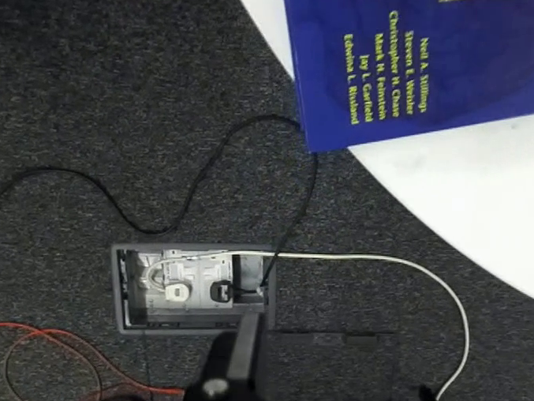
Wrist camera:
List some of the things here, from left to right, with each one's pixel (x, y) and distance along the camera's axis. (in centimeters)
1. floor outlet box: [158, 288], 116.0 cm
2. white power plug: [174, 292], 116.8 cm

